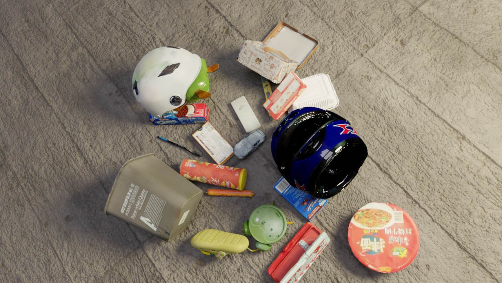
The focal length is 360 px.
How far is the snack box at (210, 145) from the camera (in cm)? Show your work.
Edge pixels: (200, 128), (228, 159)
Physical span across the view ≈ 14.5 cm
Span in the image = √((228 - 200)² + (159 - 128)²) = 42 px
Distance from the camera = focal length × physical span / span in the image = 360 × 14.5 / 42 = 124.3 cm
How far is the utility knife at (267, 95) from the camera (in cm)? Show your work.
Edge pixels: (262, 76), (272, 120)
Physical span across the view ≈ 15.8 cm
Span in the image = √((272 - 262)² + (120 - 76)²) = 45 px
Distance from the camera = focal length × physical span / span in the image = 360 × 15.8 / 45 = 126.4 cm
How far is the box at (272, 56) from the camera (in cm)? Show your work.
Edge pixels: (247, 40), (298, 69)
Physical span across the view ≈ 20.6 cm
Span in the image = √((298 - 247)² + (69 - 40)²) = 59 px
Distance from the camera = focal length × physical span / span in the image = 360 × 20.6 / 59 = 125.7 cm
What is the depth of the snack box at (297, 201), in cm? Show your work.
Edge pixels: (281, 177), (319, 211)
Physical span across the view ≈ 15.9 cm
Span in the image = √((319 - 281)² + (211 - 177)²) = 51 px
Distance from the camera = focal length × physical span / span in the image = 360 × 15.9 / 51 = 112.2 cm
